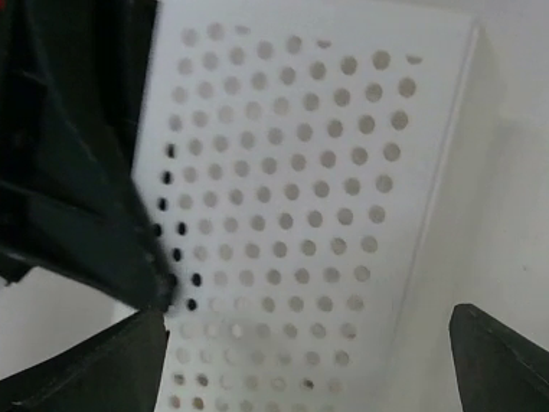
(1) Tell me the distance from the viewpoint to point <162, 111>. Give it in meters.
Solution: It's about 0.197m away.
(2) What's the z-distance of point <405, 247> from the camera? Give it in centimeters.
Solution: About 16.1cm.
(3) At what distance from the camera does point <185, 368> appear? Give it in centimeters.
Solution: Depth: 19.4cm.
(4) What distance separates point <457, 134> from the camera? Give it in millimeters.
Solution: 158mm.
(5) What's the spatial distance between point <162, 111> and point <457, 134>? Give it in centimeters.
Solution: They're about 9.7cm apart.
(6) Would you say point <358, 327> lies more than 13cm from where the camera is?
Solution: yes
